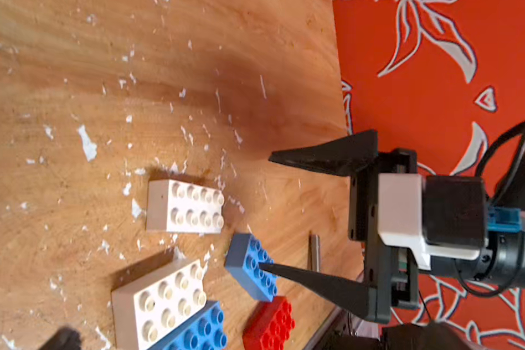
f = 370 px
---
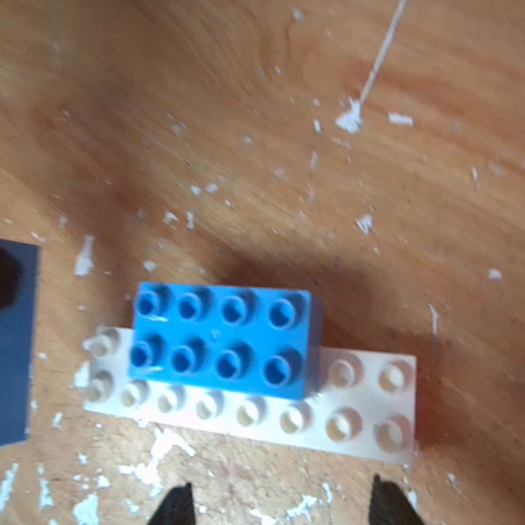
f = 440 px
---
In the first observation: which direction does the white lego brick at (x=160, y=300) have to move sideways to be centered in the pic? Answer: right
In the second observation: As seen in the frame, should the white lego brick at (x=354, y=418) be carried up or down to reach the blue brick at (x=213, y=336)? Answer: up
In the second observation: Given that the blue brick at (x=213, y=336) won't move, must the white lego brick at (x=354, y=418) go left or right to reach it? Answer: left
